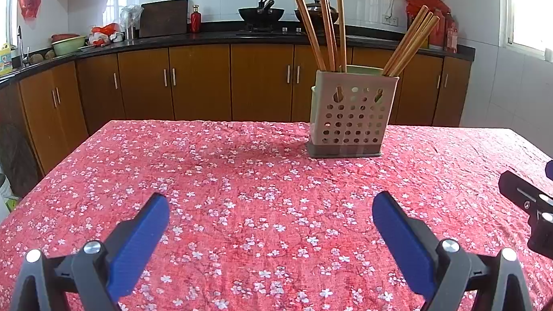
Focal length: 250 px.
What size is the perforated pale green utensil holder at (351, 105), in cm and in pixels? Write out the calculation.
True size ≈ 15.5 cm
Opposite edges: (348, 157), (357, 66)
Size in pixels = √((357 − 348)² + (157 − 66)²) = 91 px
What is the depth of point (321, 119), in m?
0.37
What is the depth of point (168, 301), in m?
0.16
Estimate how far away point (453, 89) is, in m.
1.59
